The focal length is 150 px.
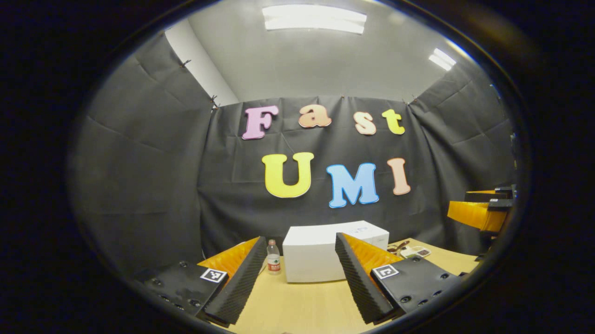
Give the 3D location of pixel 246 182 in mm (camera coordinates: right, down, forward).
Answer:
(-348, 90, 958)

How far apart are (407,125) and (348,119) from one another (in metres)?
0.667

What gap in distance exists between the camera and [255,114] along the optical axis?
3.825 ft

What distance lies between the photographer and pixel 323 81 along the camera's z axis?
2129 millimetres

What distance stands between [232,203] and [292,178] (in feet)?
1.497

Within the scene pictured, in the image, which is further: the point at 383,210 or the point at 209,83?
the point at 209,83

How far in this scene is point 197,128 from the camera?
0.938 metres

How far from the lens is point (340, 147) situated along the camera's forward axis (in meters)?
1.048

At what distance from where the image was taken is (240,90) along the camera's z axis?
2246 mm

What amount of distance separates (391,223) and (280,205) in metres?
0.815

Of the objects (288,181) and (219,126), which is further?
(219,126)

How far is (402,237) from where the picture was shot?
0.806 metres

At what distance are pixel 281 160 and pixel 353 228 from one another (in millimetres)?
674

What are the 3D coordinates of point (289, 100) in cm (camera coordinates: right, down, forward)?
(-7.6, -71.7, 121.5)

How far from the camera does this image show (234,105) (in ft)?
3.900

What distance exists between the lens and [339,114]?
1.136m

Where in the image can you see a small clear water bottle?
[273, 257]

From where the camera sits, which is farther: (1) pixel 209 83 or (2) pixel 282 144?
(1) pixel 209 83

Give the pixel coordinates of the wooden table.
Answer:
[302, 306]

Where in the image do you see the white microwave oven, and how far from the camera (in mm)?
(320, 254), 489 mm
